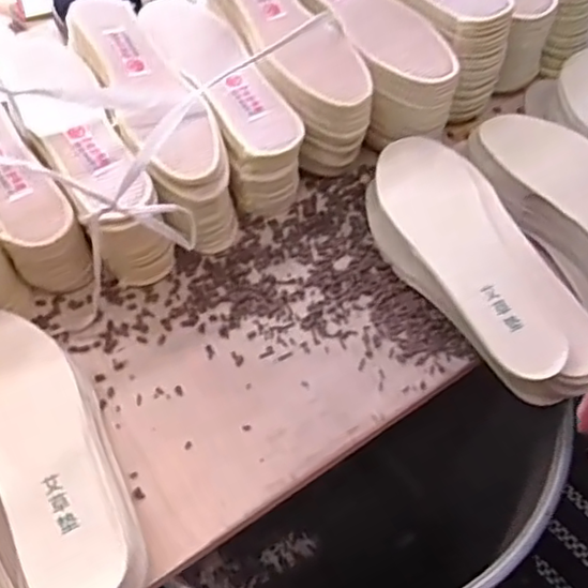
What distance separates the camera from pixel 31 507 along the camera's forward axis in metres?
0.445

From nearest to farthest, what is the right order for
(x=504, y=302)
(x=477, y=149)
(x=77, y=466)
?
1. (x=77, y=466)
2. (x=504, y=302)
3. (x=477, y=149)

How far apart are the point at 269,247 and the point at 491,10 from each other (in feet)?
0.972

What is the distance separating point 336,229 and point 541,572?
0.373 m

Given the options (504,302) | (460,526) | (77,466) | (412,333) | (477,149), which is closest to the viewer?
(77,466)

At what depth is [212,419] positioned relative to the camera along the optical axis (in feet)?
1.753

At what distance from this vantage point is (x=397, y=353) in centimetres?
57.2

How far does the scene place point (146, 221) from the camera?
0.532 m

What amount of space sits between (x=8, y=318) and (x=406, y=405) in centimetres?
32.1

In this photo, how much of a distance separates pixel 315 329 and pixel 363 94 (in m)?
0.208

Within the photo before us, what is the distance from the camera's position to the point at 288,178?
616 mm

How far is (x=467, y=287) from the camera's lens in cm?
53.2

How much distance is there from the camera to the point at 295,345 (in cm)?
57.6

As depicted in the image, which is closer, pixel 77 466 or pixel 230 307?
pixel 77 466

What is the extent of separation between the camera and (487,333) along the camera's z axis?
1.686 ft

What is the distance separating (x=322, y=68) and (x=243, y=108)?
0.283 ft

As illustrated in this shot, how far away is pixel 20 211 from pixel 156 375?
16.9 centimetres

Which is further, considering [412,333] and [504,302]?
[412,333]

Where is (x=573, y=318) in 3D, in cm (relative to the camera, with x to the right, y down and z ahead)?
(22.3, 2.0, 53.7)

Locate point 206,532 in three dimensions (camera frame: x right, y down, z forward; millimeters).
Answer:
(-65, 175, 485)

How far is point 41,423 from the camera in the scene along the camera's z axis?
1.555ft

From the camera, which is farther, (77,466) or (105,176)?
(105,176)

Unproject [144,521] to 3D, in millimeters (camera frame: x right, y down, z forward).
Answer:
(-110, 167, 487)
